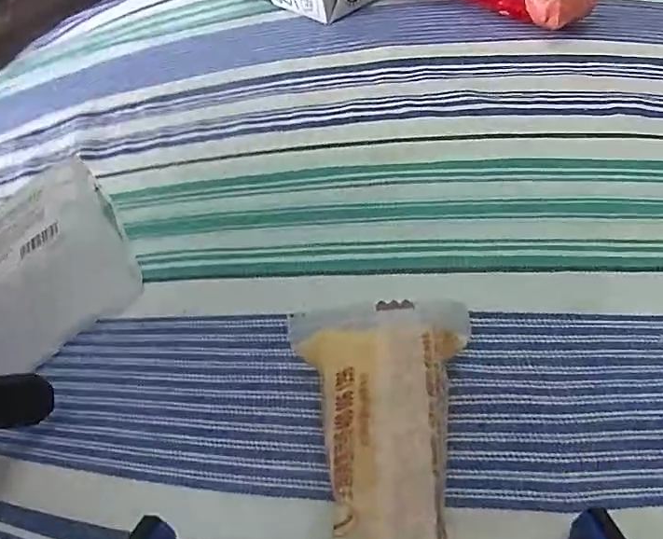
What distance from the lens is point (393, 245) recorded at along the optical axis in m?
0.17

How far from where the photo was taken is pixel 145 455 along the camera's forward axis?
0.480ft

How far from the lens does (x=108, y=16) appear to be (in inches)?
16.01

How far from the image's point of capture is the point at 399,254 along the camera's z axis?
170 millimetres

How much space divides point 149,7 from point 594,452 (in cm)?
41.4

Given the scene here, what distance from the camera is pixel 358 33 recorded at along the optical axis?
10.71 inches

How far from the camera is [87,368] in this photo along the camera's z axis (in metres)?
0.17

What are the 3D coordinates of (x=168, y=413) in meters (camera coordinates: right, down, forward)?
(-0.046, 0.039, 0.153)

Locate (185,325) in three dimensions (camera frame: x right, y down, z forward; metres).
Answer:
(-0.045, 0.016, 0.173)

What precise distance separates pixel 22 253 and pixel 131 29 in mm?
262

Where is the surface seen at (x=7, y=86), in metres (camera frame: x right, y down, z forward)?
(-0.251, -0.154, 0.384)

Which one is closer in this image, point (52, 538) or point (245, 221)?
point (52, 538)

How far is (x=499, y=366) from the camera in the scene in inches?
5.44

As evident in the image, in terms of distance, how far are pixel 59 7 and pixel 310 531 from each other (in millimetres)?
502

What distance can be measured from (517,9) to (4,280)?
239mm

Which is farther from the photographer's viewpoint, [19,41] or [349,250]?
[19,41]

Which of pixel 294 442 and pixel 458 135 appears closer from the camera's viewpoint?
pixel 294 442

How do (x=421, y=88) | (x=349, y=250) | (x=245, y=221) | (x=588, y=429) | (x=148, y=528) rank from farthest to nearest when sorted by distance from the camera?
(x=421, y=88), (x=245, y=221), (x=349, y=250), (x=588, y=429), (x=148, y=528)

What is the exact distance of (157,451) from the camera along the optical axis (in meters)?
0.15

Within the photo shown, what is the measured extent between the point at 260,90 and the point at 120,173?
0.07 metres

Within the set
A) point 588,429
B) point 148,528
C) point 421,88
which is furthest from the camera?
point 421,88

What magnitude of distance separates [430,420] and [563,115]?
0.469 feet

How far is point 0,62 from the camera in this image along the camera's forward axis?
0.43 metres
